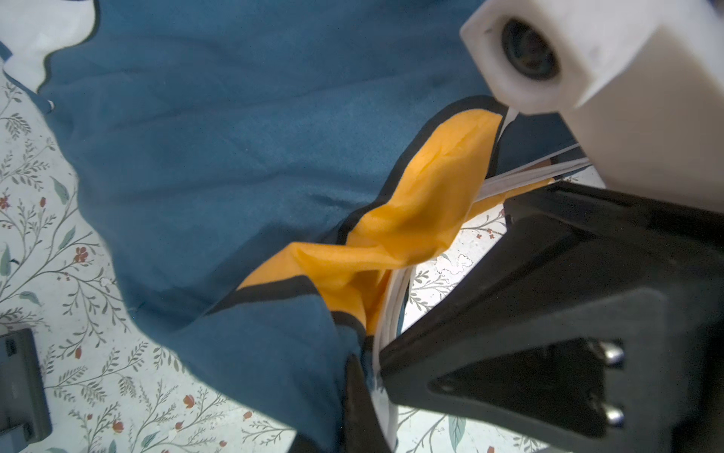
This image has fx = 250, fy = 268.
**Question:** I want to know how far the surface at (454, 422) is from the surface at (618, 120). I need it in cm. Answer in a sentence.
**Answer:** Measured point to point, the surface at (454, 422) and the surface at (618, 120) are 24.5 cm apart.

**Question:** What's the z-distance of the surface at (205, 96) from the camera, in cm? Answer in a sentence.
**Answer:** The distance from the camera to the surface at (205, 96) is 20.4 cm.

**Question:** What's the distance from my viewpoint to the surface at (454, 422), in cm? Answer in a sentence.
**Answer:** The camera is separated from the surface at (454, 422) by 22.0 cm.

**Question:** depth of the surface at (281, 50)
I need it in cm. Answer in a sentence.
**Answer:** In camera coordinates, the surface at (281, 50) has a depth of 19.7 cm.

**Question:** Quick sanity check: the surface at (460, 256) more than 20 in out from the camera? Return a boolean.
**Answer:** false

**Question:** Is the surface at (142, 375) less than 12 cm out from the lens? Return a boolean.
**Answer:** false

